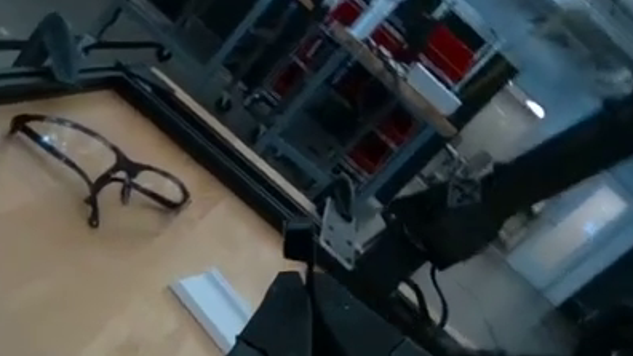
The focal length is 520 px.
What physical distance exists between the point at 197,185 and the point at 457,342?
36.7 cm

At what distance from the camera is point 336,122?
3.419 m

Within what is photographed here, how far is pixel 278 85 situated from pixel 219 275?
3245mm

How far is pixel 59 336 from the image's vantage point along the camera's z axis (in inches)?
9.58

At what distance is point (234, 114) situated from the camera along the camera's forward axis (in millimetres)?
3583

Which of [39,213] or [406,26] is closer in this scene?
[39,213]

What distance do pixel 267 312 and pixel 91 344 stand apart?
8.43 inches

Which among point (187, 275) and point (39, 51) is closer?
point (187, 275)

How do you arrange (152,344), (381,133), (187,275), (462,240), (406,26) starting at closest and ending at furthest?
(152,344) → (187,275) → (462,240) → (381,133) → (406,26)

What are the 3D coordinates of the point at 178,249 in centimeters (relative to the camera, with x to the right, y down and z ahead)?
(-10.7, 5.6, 39.0)

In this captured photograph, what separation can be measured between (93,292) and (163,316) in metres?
0.050

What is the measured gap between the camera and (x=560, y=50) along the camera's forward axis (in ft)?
14.233

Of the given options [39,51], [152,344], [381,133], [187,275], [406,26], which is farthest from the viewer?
[406,26]

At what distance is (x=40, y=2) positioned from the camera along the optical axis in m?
2.816

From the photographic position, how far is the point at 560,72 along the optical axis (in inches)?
172.78

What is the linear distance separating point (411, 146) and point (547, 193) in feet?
8.644

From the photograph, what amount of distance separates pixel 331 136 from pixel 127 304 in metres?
3.169

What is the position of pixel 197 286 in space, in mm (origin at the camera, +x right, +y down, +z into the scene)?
(-87, 79, 365)

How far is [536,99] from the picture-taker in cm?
443.9

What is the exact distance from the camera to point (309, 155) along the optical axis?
3.257 meters

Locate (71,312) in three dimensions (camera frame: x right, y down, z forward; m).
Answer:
(-0.131, 0.072, 0.261)

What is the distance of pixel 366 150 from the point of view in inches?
134.76

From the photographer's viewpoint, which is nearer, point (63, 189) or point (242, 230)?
point (63, 189)
